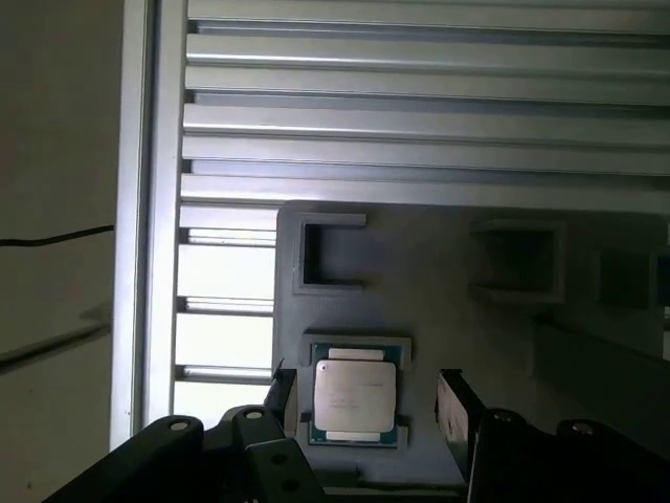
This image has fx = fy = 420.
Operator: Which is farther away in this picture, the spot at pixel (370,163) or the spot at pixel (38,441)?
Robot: The spot at pixel (38,441)
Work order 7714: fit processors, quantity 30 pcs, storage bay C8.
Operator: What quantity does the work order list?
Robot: 30 pcs
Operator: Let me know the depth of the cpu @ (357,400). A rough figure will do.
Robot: 0.22 m
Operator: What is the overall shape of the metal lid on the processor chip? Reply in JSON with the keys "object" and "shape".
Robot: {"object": "metal lid of the processor chip", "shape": "square with rounded corners"}
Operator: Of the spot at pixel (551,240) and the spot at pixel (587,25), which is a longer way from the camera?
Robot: The spot at pixel (587,25)
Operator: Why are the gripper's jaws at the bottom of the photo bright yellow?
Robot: They aren't yellow; the gripper's jaws are mostly black.
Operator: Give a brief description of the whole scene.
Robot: A dark two-jawed gripper reaches in from the bottom of the view, with a processor chip seated in a grey fixture between its jaws. The fixture rests on a surface of slotted metal profiles, part of which is lit very brightly. A plain floor or surface with a dark cable is visible at the left.
